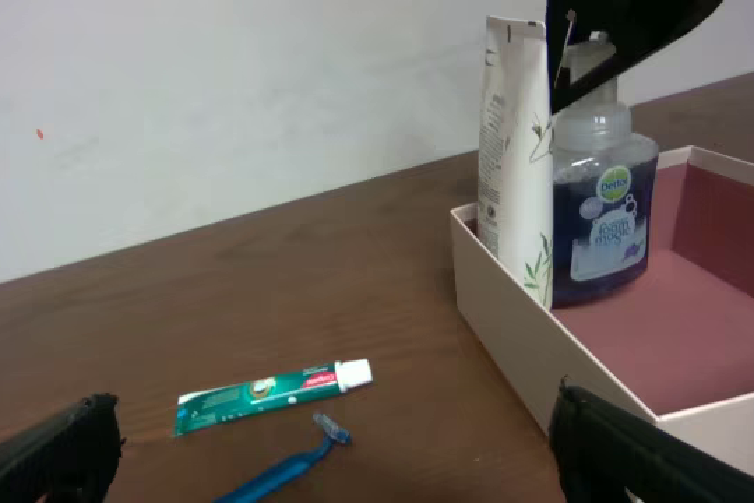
If you had to point to where the white tube isn't, would you point right or left of centre?
Answer: left
From the camera's view, which side of the toothpaste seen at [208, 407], right or left, is nearer to the gripper?
Answer: right
If an object sitting exactly at the photo's centre swapped places with the toothpaste, which way would that object move, right or left?
Answer: left
